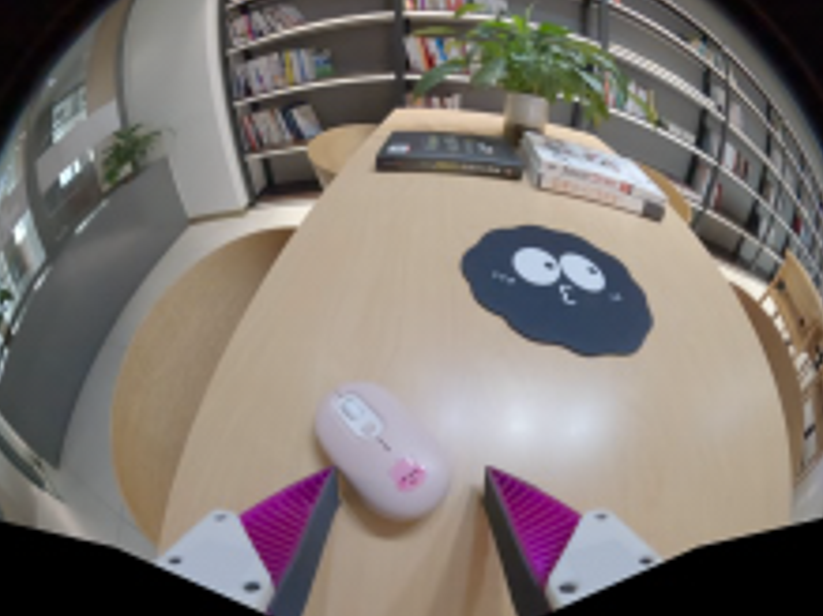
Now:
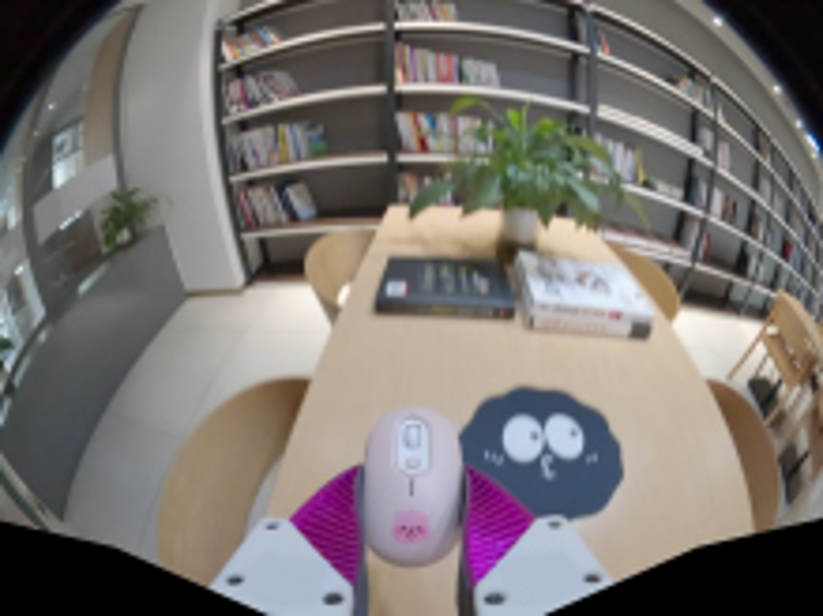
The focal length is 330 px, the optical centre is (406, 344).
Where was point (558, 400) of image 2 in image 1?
[572, 241]
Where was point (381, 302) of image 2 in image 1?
[382, 158]
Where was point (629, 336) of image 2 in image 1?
[641, 214]
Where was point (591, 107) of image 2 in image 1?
[603, 44]
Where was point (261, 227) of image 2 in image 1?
[265, 148]
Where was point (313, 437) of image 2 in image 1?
[300, 262]
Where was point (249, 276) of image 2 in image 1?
[253, 197]
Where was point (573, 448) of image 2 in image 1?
[593, 284]
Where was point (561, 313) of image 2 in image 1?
[570, 175]
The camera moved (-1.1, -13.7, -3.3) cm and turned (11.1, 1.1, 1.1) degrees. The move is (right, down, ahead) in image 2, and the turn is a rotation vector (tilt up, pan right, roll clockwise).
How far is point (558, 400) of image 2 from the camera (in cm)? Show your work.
Same point in image 1: (572, 241)
Lens distortion: too large to triangulate
Depth by eye ≈ 41.8 cm
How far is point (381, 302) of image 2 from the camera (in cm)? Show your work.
Same point in image 1: (382, 158)
Lens distortion: too large to triangulate
Depth by eye ≈ 56.5 cm
